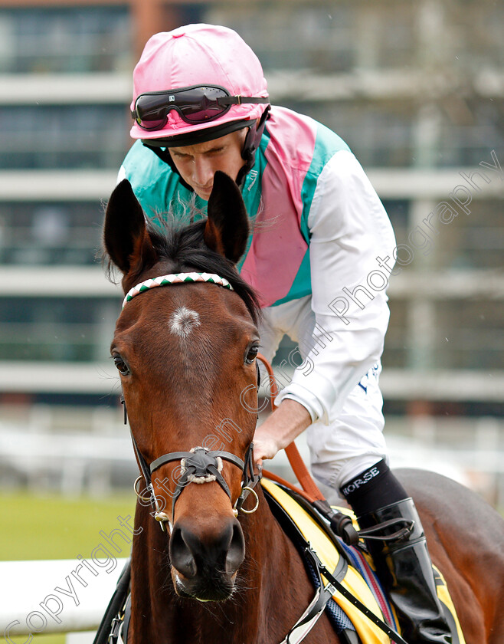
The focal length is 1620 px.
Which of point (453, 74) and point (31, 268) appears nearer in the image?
point (453, 74)

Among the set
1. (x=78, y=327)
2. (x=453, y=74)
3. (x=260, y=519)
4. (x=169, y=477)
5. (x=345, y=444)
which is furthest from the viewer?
(x=78, y=327)

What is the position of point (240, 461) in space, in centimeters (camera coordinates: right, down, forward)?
(-3, 35, 413)

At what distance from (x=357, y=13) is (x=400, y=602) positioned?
48123mm

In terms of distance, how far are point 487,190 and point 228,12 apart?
79.6 feet

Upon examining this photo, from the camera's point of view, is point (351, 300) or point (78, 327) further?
point (78, 327)

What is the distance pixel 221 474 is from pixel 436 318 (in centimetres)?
4439

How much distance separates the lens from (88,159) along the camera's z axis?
68.6 m

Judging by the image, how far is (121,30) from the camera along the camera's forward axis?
69937 mm

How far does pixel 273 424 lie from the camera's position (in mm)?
4730

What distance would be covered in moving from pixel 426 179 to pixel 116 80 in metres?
14.6

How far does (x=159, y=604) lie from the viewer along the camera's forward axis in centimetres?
447

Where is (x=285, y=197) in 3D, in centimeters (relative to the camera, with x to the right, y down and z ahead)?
(12, -44, 568)

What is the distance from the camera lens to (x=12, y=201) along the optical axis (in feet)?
229

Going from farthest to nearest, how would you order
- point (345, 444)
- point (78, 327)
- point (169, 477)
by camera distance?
1. point (78, 327)
2. point (345, 444)
3. point (169, 477)

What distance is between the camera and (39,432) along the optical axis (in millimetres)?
44562

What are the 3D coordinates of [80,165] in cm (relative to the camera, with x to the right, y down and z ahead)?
(-731, -666, 6887)

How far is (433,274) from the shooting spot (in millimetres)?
39406

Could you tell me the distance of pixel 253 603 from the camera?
447cm

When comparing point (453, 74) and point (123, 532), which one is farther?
point (453, 74)

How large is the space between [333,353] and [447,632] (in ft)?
4.24

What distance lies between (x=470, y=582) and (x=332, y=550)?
1541 millimetres

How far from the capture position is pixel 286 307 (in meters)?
6.43
